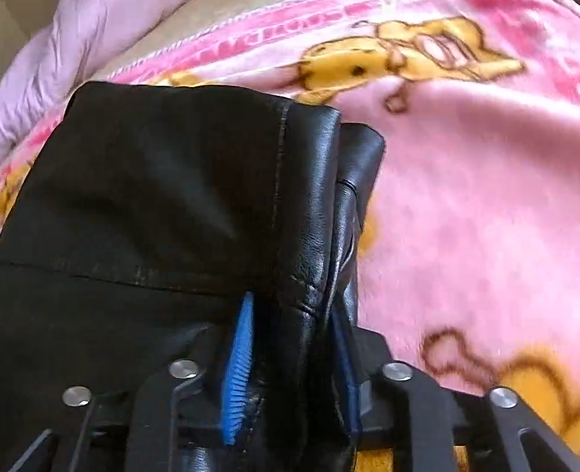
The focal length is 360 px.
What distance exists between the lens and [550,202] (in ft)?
0.498

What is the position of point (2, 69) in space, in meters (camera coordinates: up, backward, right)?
(1.211, -1.803, -2.183)

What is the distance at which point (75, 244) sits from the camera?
0.141 metres

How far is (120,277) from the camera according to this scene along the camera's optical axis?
5.16 inches

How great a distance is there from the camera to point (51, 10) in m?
1.781

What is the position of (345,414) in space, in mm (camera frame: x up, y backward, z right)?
(-39, -70, 12)

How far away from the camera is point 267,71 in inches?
12.99

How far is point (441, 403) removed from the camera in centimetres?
6.5

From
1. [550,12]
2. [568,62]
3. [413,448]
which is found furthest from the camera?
[550,12]

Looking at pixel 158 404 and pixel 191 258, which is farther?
pixel 191 258

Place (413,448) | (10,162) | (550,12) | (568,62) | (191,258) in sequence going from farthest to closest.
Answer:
(10,162) → (550,12) → (568,62) → (191,258) → (413,448)

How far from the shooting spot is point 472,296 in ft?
0.472

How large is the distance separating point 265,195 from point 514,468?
109 mm

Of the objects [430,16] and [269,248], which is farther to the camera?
[430,16]

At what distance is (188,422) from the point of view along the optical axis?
0.064m

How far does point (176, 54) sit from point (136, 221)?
1.631 ft

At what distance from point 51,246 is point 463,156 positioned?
0.228 meters

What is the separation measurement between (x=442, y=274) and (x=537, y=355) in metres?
0.060

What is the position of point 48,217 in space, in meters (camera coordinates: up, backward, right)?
(0.008, -0.150, -0.122)

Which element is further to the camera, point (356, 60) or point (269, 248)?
point (356, 60)

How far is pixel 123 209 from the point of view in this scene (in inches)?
5.57

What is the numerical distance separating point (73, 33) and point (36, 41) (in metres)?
0.246

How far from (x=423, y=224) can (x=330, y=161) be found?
3.16 inches
